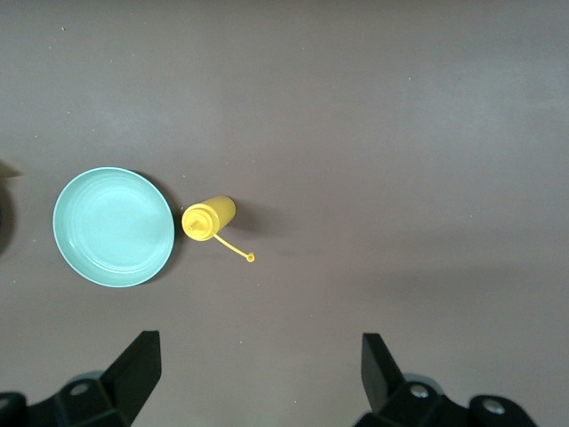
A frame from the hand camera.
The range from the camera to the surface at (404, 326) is 60 centimetres.
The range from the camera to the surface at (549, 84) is 53 centimetres.
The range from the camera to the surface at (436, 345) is 60 centimetres.
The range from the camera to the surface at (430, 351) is 60 centimetres.
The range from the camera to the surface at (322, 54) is 53 centimetres.
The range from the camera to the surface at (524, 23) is 52 centimetres.
